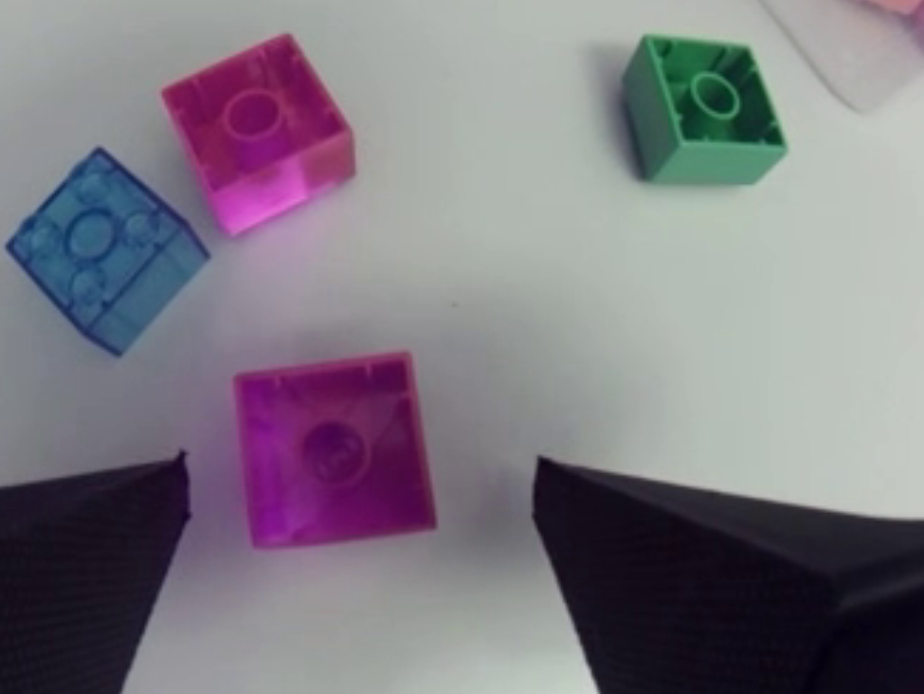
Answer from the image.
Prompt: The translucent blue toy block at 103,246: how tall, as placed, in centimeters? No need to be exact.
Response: 2 cm

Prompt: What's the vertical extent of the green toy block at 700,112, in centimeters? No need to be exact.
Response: 2 cm

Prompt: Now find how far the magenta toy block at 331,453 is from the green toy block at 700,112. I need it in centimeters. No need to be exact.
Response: 11 cm

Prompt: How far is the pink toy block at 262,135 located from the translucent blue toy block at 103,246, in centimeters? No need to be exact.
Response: 4 cm

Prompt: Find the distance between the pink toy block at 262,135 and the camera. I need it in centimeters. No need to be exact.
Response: 13 cm

